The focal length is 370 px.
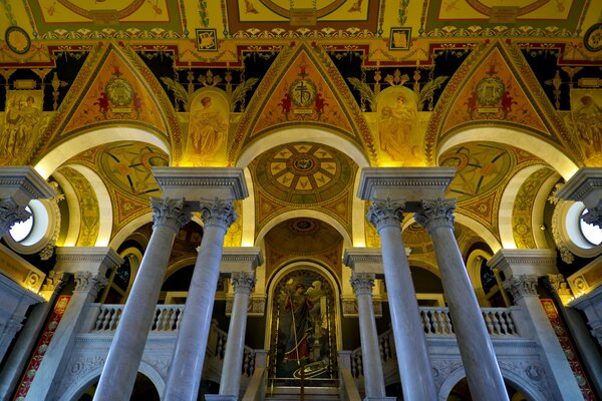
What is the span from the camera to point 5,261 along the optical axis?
8484 millimetres

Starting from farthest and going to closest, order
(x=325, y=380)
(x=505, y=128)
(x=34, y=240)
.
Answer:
(x=325, y=380)
(x=34, y=240)
(x=505, y=128)

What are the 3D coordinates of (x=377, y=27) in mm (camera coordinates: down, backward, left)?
(-3371, -7207, -1495)

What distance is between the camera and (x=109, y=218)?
10.8 meters

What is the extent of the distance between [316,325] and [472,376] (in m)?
8.78

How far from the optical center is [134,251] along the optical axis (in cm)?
1281

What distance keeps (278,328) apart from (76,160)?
27.3 ft

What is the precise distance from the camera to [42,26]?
7227 mm

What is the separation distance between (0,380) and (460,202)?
12.4 m

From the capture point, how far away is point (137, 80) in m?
7.60

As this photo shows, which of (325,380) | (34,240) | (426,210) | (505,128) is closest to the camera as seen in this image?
(426,210)

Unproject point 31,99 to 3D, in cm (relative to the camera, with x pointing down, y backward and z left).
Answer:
(-208, -764, 556)

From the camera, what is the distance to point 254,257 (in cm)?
1013

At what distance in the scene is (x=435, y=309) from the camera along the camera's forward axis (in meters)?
9.77

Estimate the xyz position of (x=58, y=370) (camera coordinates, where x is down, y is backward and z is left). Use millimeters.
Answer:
(3932, -8555, 5602)

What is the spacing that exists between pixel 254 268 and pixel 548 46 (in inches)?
333

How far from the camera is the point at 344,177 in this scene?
11312mm

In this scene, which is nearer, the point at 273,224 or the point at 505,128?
the point at 505,128

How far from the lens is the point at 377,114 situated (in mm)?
7574

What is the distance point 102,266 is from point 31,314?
6.21ft

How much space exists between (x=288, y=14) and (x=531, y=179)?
796 cm

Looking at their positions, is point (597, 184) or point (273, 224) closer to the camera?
point (597, 184)
